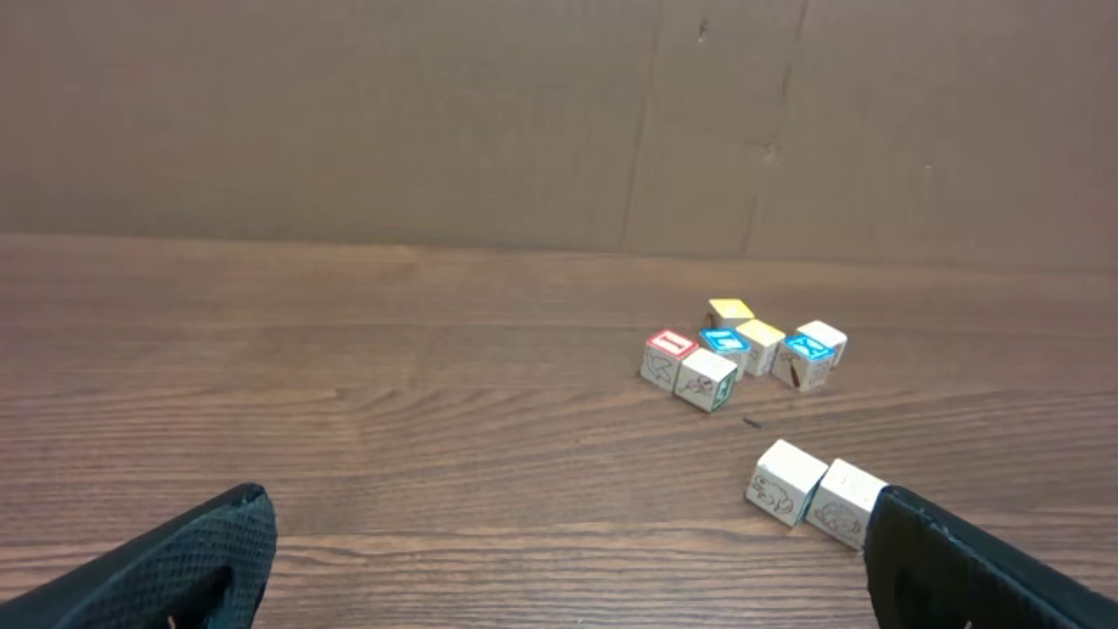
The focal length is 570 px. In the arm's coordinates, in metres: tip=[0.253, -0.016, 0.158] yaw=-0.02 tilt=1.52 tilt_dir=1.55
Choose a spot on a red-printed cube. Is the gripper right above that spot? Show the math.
Red-printed cube: pixel (664, 355)
Spot straight below the gripper: below the picture
Error right in the picture ≈ 0.088 m
Error up in the picture ≈ 0.279 m
Picture right, in the arm's axes = (cos(yaw), sin(yaw)) = (cos(-0.02), sin(-0.02)) = (1.000, -0.020)
Picture up, in the arm's axes = (-sin(yaw), cos(yaw)) = (0.020, 1.000)
Move = error right * picture right + error up * picture up = 0.088 * (1.000, -0.020) + 0.279 * (0.020, 1.000) = (0.094, 0.277) m
New position = tip + move = (0.253, -0.016) + (0.094, 0.277) = (0.347, 0.261) m
Length of the move = sqrt(0.094^2 + 0.277^2) = 0.293 m
Lined up (within 0.02 m)? 0.293 >= 0.02, so no
